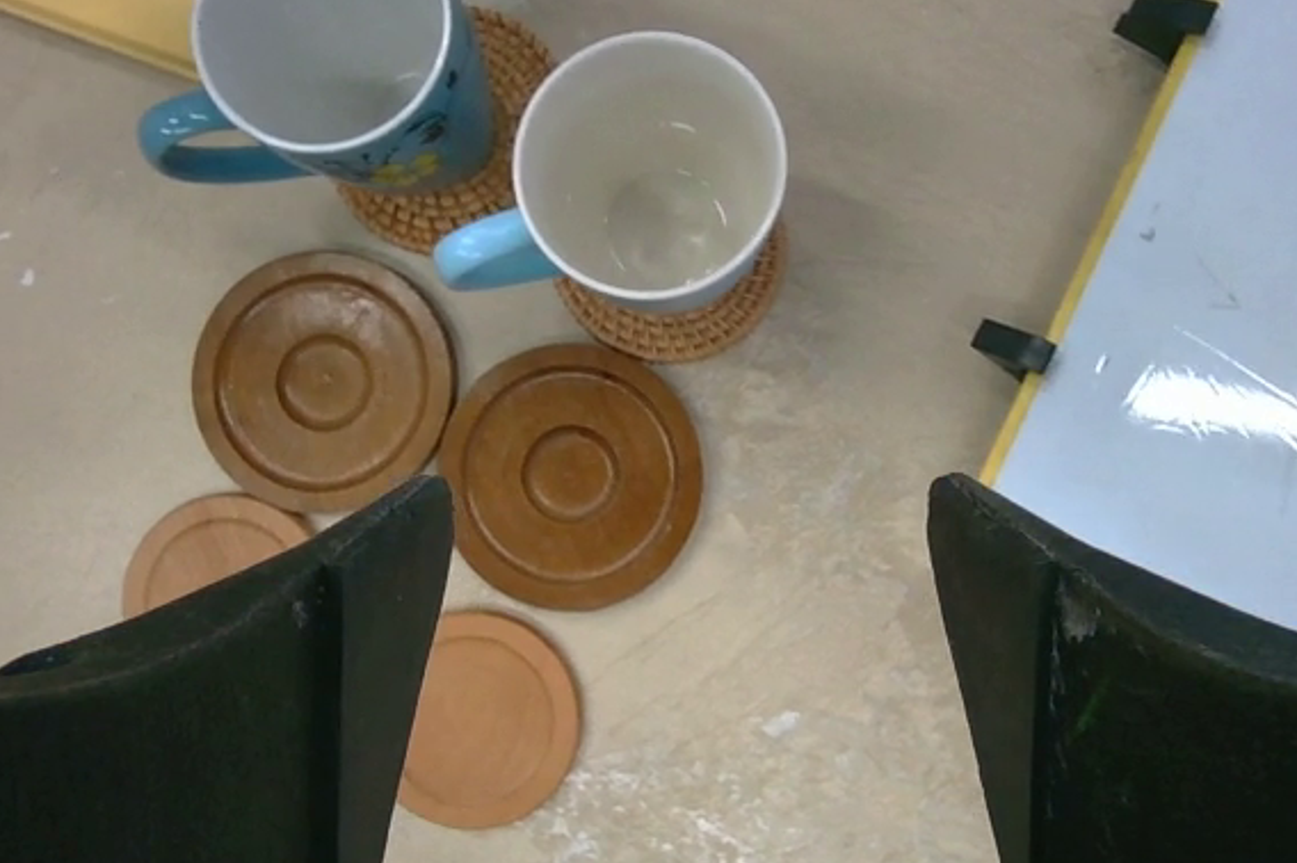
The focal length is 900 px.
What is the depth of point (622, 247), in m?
0.370
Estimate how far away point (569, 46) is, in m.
0.385
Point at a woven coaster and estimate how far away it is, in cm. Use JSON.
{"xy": [409, 222], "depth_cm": 37.7}
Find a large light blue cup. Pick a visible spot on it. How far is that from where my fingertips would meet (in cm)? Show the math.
Where the fingertips would meet: pixel (689, 491), depth ≈ 15.0 cm
Large light blue cup: pixel (339, 53), depth ≈ 33.7 cm
Ahead = object depth − fingertip depth = 33.7 − 15.0 = 18.7 cm
Right of the fingertips ≈ -13.4 cm
Down from the fingertips ≈ -14.5 cm
Straight-line distance = √(ahead² + right² + down²) = √(18.7² + (-13.4)² + (-14.5)²) = 27.2 cm
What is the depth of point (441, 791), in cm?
36.8
